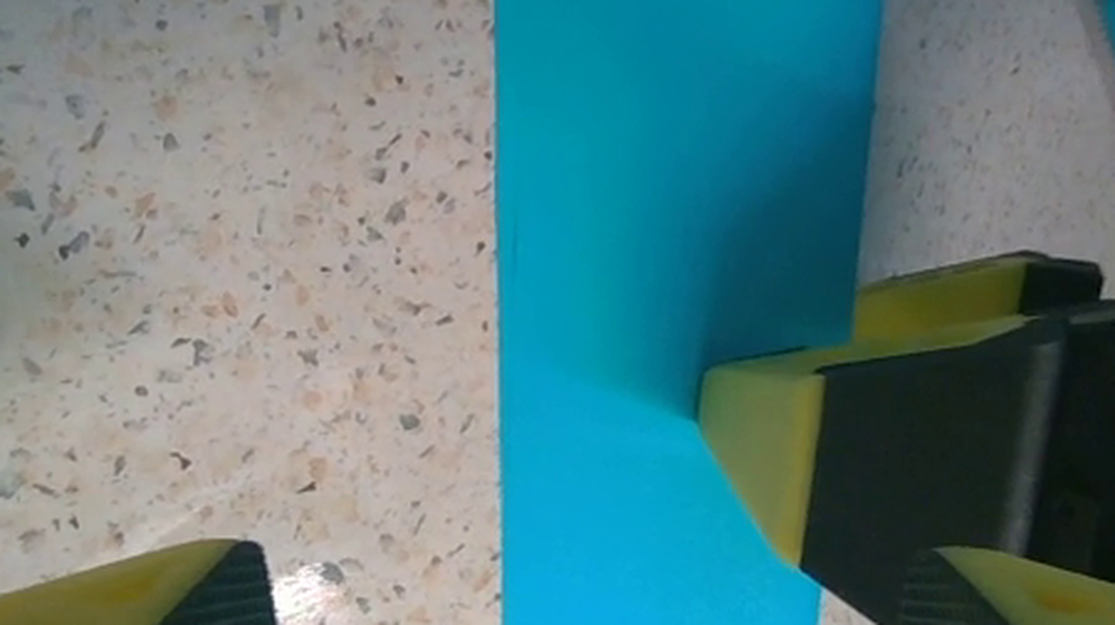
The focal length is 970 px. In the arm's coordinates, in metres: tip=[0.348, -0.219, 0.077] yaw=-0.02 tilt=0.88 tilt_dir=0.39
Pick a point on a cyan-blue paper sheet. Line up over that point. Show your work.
Cyan-blue paper sheet: at (691, 13)
Going straight down, the gripper lands at: (243, 424)
Offset right in the image ≈ 0.084 m
Offset up in the image ≈ 0.061 m
Image right, in the arm's axes = (cos(yaw), sin(yaw)) = (cos(-0.02), sin(-0.02)) = (1.000, -0.020)
Image up, in the arm's axes = (-sin(yaw), cos(yaw)) = (0.020, 1.000)
Move = offset right · image right + offset up · image up = 0.084 · (1.000, -0.020) + 0.061 · (0.020, 1.000) = (0.085, 0.059) m
Target = tip + move = (0.348, -0.219) + (0.085, 0.059) = (0.433, -0.160) m
Length of the move = √(0.085² + 0.059²) = 0.103 m
Already lined up (within 0.02 m)? 0.103 ≥ 0.02, so no
